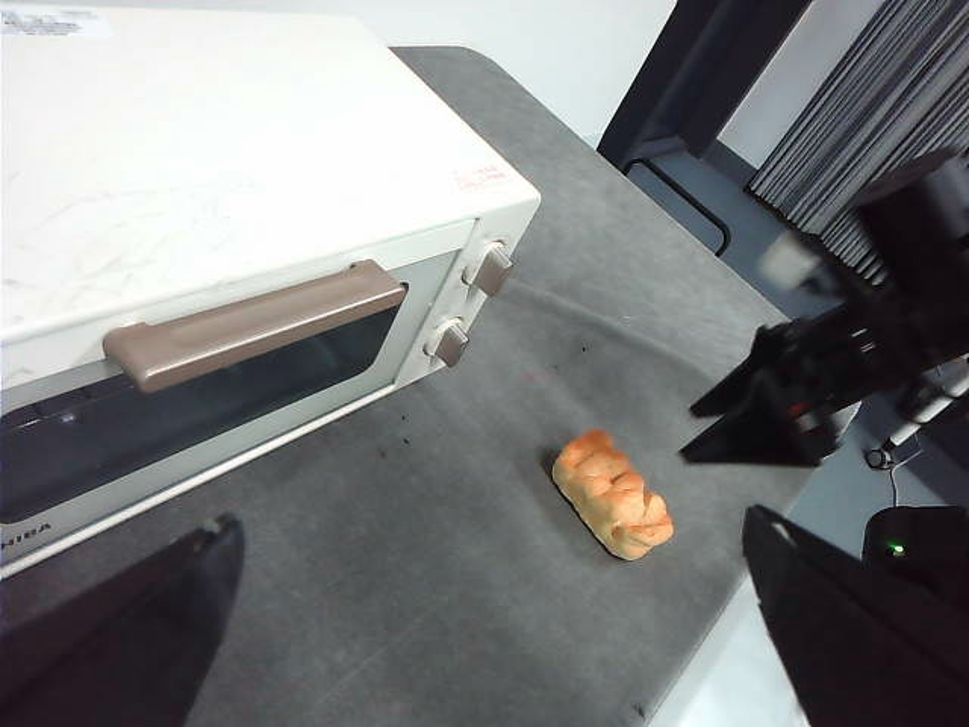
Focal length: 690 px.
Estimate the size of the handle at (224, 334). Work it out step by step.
Real size ~ 13.5 cm
Opposite edges: (120, 363), (403, 286)
Apparent size = sqrt((403 - 120)**2 + (363 - 286)**2) = 293 px
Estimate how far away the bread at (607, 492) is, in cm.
53.4
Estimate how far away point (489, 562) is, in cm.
49.6
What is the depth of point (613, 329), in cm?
76.0
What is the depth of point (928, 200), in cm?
33.6
